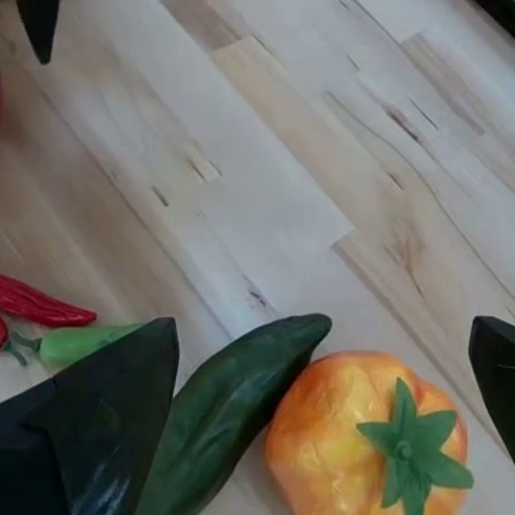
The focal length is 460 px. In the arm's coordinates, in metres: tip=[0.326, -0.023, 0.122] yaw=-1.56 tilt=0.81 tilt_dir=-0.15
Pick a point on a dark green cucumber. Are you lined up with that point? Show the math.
Dark green cucumber: pixel (233, 401)
Going straight down, the gripper lands at: (269, 401)
Gap right in the picture ≈ -0.016 m
Gap up in the picture ≈ -0.001 m
Picture right, in the arm's axes = (cos(yaw), sin(yaw)) = (cos(-1.56), sin(-1.56)) = (0.011, -1.000)
Picture up, in the arm's axes = (-sin(yaw), cos(yaw)) = (1.000, 0.011)
Move = gap right × picture right + gap up × picture up = -0.016 × (0.011, -1.000) + (-0.001) × (1.000, 0.011) = (-0.001, 0.016) m
New position = tip + move = (0.326, -0.023) + (-0.001, 0.016) = (0.325, -0.007) m
Length of the move = √((-0.001)² + 0.016²) = 0.016 m
Lined up (within 0.02 m)? 0.016 < 0.02, so yes
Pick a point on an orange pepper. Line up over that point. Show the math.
Orange pepper: pixel (369, 428)
Going straight down, the gripper lands at: (269, 401)
Gap right in the picture ≈ 0.031 m
Gap up in the picture ≈ -0.013 m
Picture right, in the arm's axes = (cos(yaw), sin(yaw)) = (cos(-1.56), sin(-1.56)) = (0.011, -1.000)
Picture up, in the arm's axes = (-sin(yaw), cos(yaw)) = (1.000, 0.011)
Move = gap right × picture right + gap up × picture up = 0.031 × (0.011, -1.000) + (-0.013) × (1.000, 0.011) = (-0.013, -0.031) m
New position = tip + move = (0.326, -0.023) + (-0.013, -0.031) = (0.313, -0.054) m
Length of the move = √((-0.013)² + (-0.031)²) = 0.034 m
Lined up before moving (within 0.02 m)? 0.034 ≥ 0.02, so no
